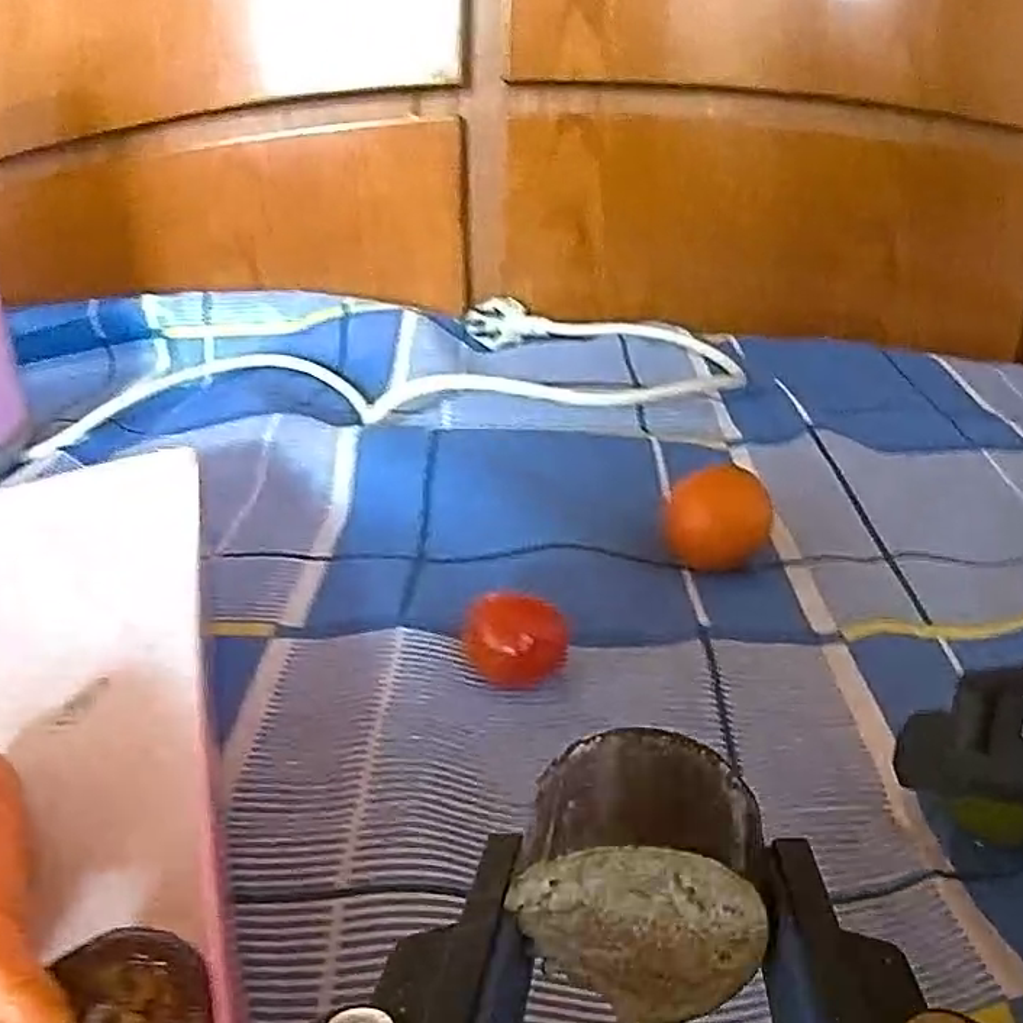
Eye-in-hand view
<question>depth from camera for the red tomato at (518, 641)
[m] Round it.</question>
<answer>0.24</answer>
<question>What's the depth of the pink-rimmed tray in this frame, in m? Round it.</question>
<answer>0.26</answer>
<question>What's the red tomato at (518, 641)'s width, in m? Round it.</question>
<answer>0.03</answer>
